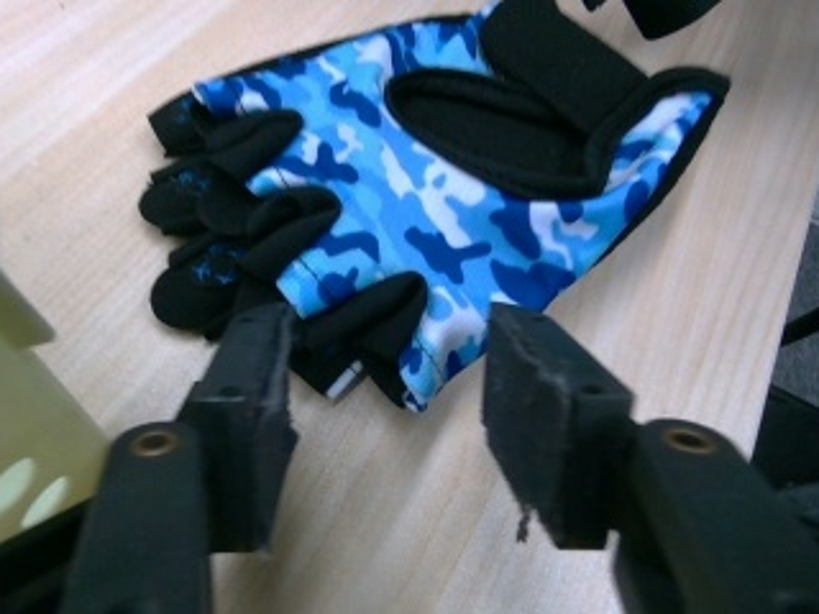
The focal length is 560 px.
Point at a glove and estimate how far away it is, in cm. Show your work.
Location: (415, 172)
Endpoints: (153, 289), (702, 134)
Size in pixels = √((702 − 153)² + (289 − 134)²) = 570 px
Physical size ≈ 13.9 cm
Depth = focal length × physical size / size in pixels = 560 × 13.9 / 570 = 13.7 cm
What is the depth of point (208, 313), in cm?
12.6
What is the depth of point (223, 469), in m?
0.067
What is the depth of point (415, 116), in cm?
14.4
